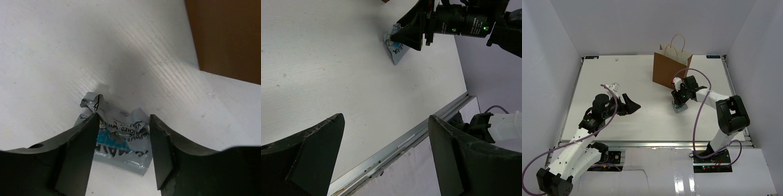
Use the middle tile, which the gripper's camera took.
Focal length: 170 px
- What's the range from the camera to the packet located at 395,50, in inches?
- 17.3 in
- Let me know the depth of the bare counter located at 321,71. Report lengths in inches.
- 12.3 in
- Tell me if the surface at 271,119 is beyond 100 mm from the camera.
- yes
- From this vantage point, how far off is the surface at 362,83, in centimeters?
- 37.2 cm
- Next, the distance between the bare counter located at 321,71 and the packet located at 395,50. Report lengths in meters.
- 0.203 m
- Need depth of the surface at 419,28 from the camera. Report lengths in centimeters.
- 34.7 cm
